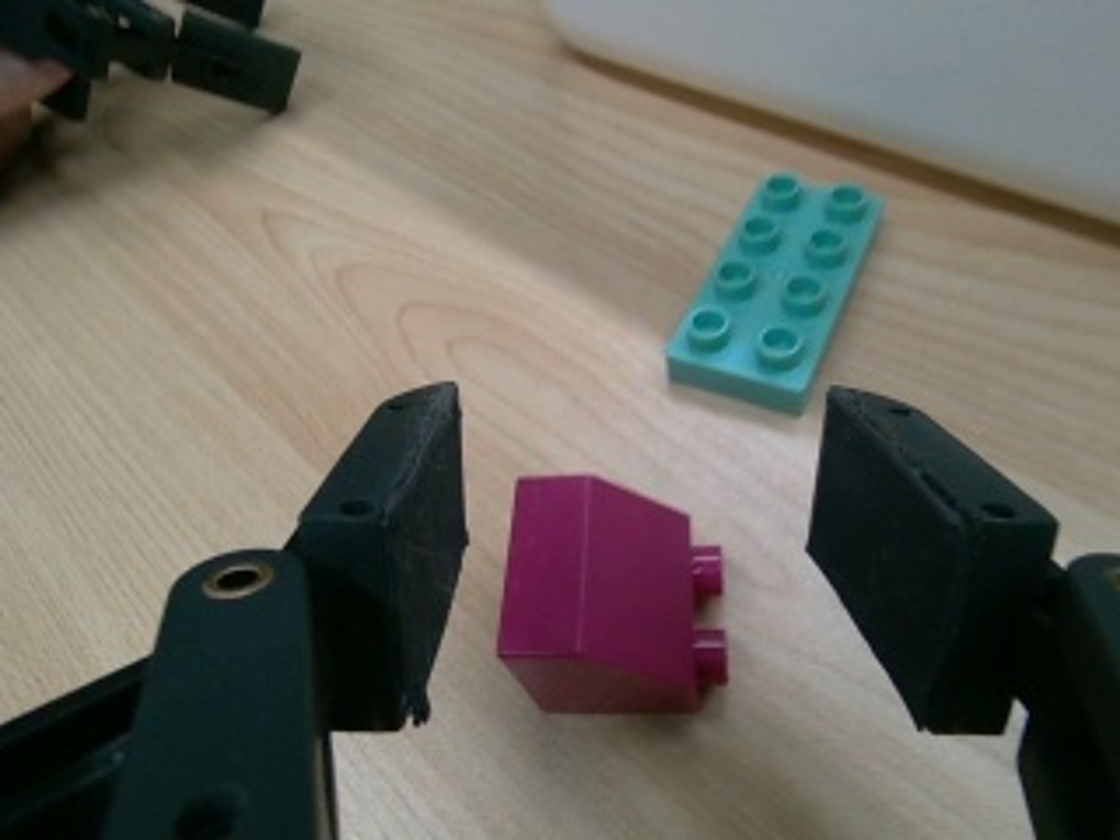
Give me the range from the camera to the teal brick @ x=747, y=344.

16.7 centimeters.

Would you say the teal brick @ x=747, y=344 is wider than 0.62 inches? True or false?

True.

